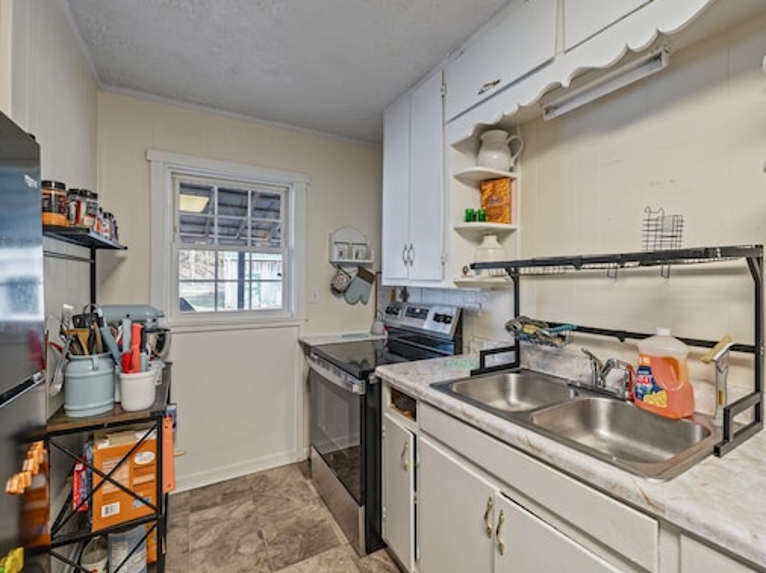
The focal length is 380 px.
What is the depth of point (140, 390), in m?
1.38
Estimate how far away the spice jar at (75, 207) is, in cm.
133.0
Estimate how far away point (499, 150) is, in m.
1.89
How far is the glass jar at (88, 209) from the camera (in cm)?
137.6
